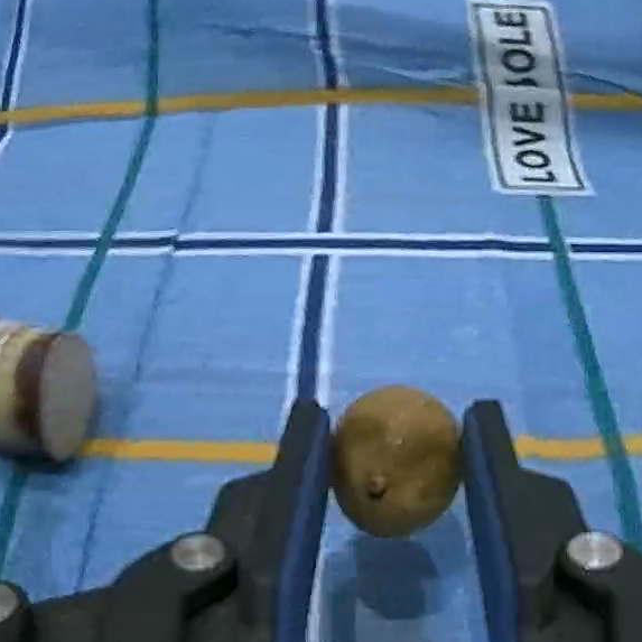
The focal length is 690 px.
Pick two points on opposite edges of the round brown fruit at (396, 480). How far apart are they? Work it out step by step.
Real size ≈ 2.9 cm
Endpoints: (396, 384), (396, 537)
Apparent size = 537 - 384 = 153 px
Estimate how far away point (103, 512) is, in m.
0.147
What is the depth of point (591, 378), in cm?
17.7
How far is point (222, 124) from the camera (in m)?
0.268
